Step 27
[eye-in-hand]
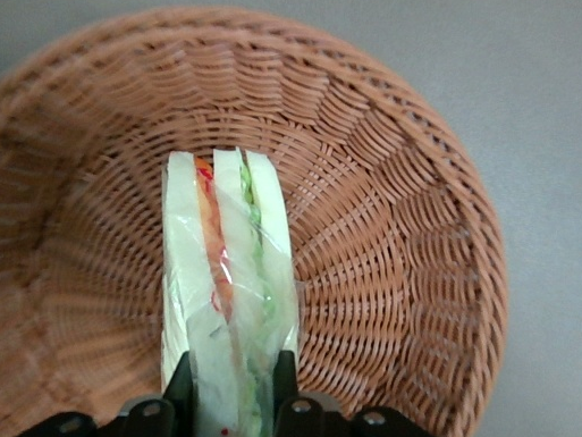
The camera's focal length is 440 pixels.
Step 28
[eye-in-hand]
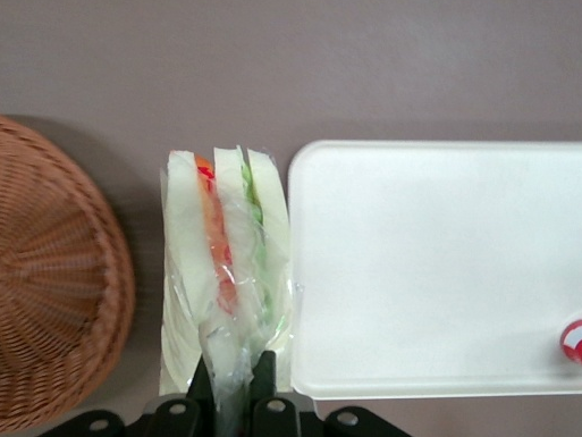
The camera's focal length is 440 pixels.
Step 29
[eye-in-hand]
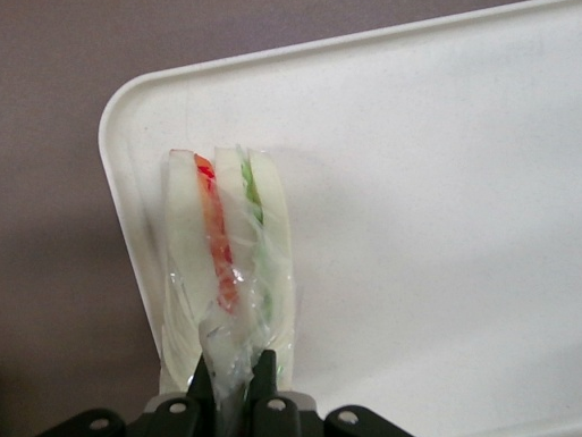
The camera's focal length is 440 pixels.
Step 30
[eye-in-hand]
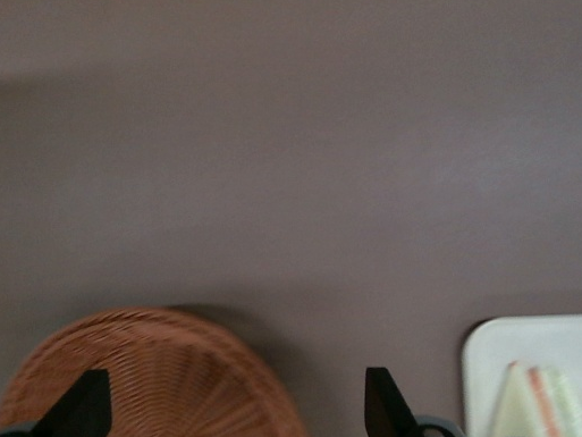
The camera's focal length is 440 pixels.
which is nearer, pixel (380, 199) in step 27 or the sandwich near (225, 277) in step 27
sandwich near (225, 277) in step 27
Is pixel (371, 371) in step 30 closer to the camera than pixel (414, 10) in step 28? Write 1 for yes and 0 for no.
1
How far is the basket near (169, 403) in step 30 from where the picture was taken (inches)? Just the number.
16.2
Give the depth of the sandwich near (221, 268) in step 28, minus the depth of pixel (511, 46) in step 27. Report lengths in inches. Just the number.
-3.4
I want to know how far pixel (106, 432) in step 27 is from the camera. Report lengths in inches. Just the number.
4.4
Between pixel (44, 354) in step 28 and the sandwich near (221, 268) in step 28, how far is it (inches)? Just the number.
14.3
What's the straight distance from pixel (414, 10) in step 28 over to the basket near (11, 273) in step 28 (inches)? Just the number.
17.3
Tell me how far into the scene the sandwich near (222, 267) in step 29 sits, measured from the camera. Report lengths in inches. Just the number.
7.1
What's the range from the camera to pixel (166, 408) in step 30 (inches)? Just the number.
16.2
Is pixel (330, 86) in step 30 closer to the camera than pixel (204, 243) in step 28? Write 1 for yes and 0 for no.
0
